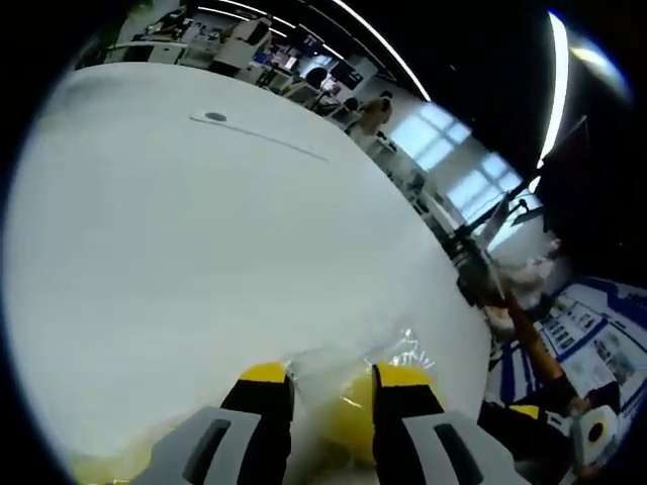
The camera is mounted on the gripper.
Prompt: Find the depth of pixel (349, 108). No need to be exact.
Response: 226 cm

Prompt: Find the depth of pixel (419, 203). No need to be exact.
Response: 208 cm

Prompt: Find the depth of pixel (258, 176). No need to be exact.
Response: 23 cm

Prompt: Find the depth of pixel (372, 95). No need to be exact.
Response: 421 cm

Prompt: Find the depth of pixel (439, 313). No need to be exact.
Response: 33 cm

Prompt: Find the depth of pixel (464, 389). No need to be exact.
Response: 24 cm

